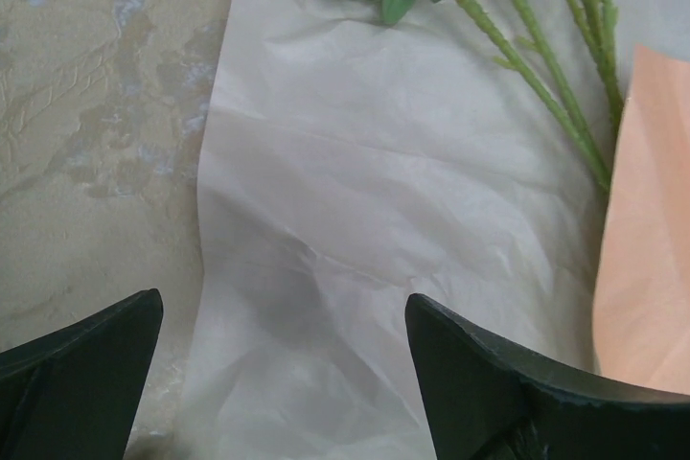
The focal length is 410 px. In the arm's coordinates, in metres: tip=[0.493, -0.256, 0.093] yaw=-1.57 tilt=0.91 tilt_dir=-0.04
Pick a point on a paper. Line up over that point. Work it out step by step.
Paper: pixel (649, 297)
Where the gripper would land: (281, 286)
Offset right in the image: about 0.199 m
Offset up in the image: about -0.004 m
Image right, in the arm's axes = (cos(yaw), sin(yaw)) = (cos(-1.57), sin(-1.57)) = (0.001, -1.000)
Image up, in the arm's axes = (-sin(yaw), cos(yaw)) = (1.000, 0.001)
Move = offset right * image right + offset up * image up = 0.199 * (0.001, -1.000) + (-0.004) * (1.000, 0.001) = (-0.004, -0.199) m
New position = tip + move = (0.493, -0.256) + (-0.004, -0.199) = (0.489, -0.455) m
Length of the move = sqrt((-0.004)^2 + (-0.199)^2) = 0.199 m
Lined up already (within 0.02 m)? 0.199 >= 0.02, so no
